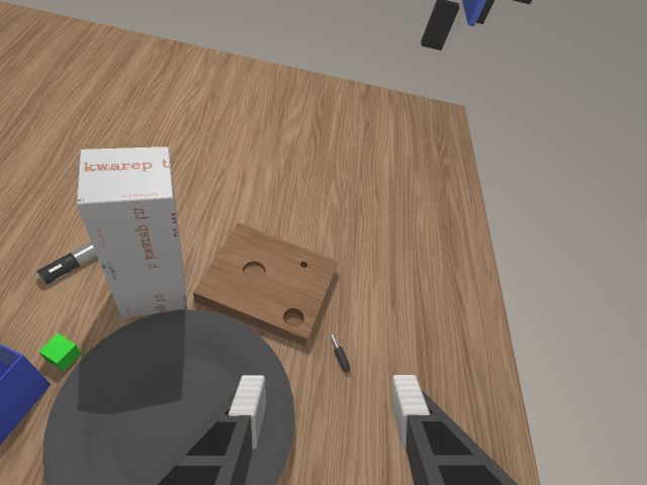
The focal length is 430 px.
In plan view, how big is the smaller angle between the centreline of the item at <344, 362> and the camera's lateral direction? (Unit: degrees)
67
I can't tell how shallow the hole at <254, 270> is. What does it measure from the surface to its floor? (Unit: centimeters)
0.7
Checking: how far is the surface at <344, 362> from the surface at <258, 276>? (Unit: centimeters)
14.2
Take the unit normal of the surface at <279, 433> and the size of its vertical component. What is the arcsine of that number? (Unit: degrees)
65
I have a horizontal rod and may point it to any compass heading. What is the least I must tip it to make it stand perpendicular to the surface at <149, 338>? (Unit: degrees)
65
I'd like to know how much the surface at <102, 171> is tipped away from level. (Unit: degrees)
0
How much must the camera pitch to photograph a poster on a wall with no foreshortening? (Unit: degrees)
52
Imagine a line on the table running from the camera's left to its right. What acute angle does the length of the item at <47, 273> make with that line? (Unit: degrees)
48
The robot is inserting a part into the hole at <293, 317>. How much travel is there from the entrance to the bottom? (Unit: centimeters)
1.3
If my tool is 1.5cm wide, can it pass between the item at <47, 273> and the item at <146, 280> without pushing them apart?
Yes.
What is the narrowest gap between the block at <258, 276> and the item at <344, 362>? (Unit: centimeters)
2.2
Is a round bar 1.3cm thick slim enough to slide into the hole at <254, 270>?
Yes.
